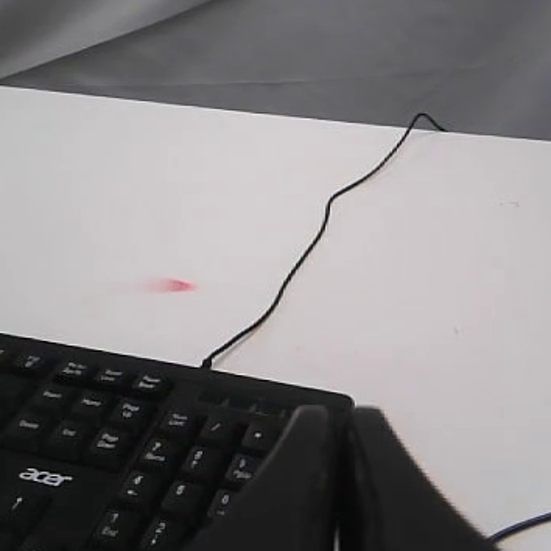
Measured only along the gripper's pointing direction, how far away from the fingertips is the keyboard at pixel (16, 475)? 0.17 m.
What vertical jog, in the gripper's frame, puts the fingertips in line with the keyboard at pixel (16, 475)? Down 0.11 m.
